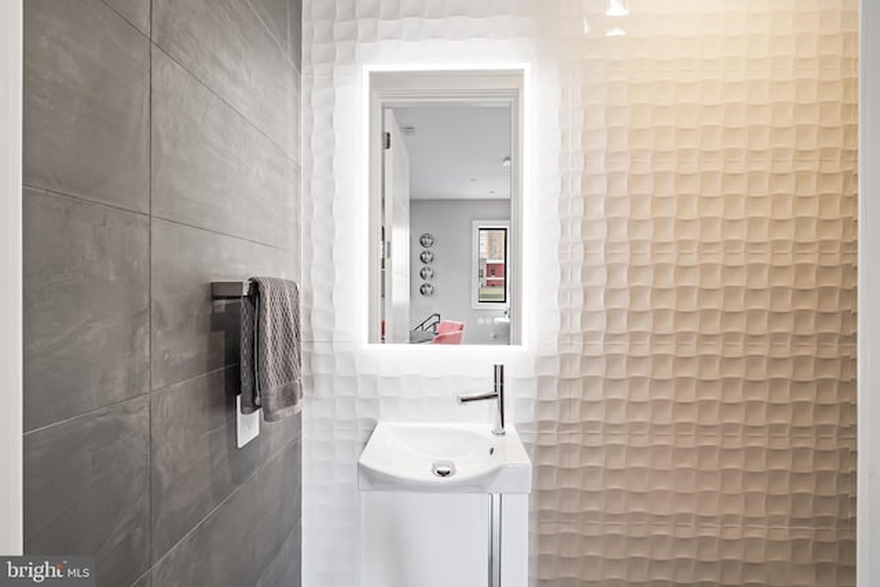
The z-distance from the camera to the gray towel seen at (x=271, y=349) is 1.26 metres.
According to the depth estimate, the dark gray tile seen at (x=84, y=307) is 0.87 metres from the camera.
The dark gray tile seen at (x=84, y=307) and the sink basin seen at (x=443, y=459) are 0.98 metres apart.
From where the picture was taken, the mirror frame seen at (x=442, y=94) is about 1.71 metres away.
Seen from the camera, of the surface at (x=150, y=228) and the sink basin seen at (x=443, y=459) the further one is the sink basin seen at (x=443, y=459).
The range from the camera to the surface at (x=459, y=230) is 1.73 metres.
